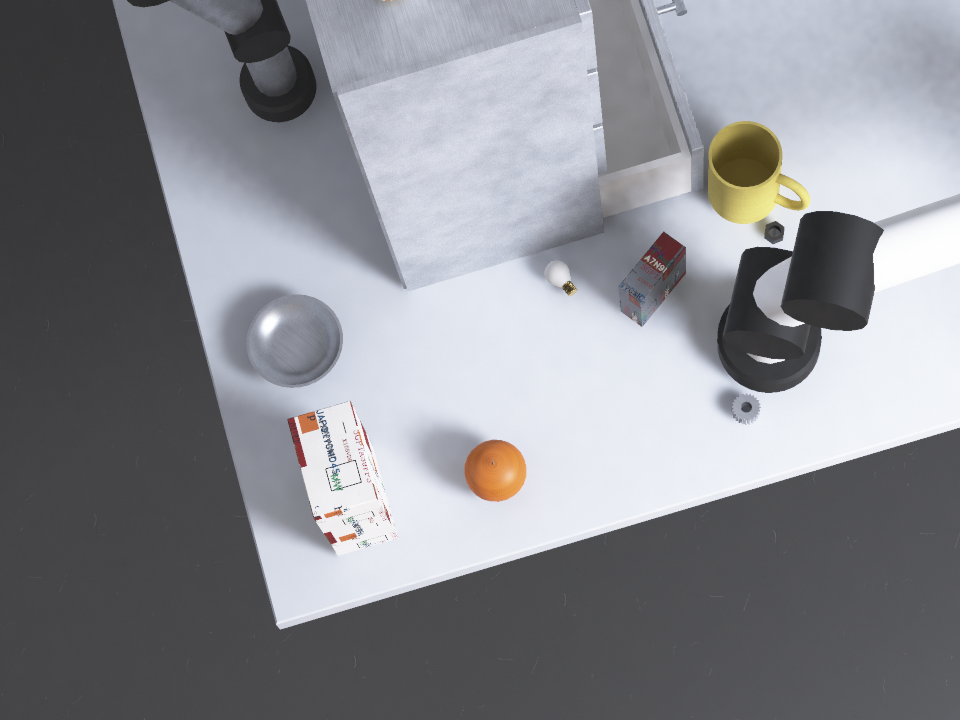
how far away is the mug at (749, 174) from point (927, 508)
They're about 2.8 feet apart.

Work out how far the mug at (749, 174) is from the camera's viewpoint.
The depth is 8.3 feet.

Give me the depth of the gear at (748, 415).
That's 8.1 feet.

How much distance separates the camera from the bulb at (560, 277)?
Roughly 8.2 feet from the viewpoint.

